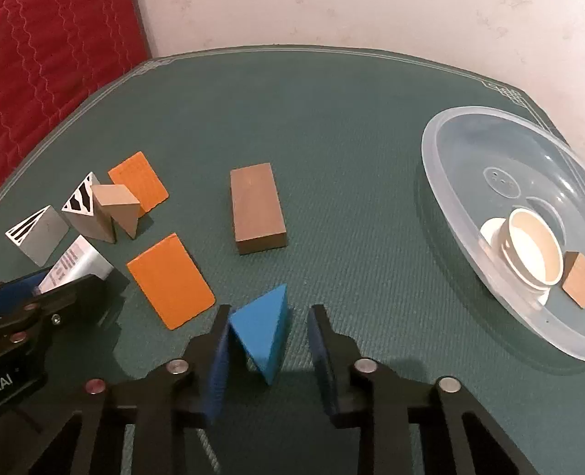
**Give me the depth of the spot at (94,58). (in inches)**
That's 13.3in.

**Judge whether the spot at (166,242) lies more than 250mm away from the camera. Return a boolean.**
false

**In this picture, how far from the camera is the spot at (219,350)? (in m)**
Its depth is about 0.087m.

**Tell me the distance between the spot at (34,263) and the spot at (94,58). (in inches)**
Best guess: 16.7in.

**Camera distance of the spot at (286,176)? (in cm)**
Roughly 18.5cm.

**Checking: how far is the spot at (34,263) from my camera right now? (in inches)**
About 5.9in.

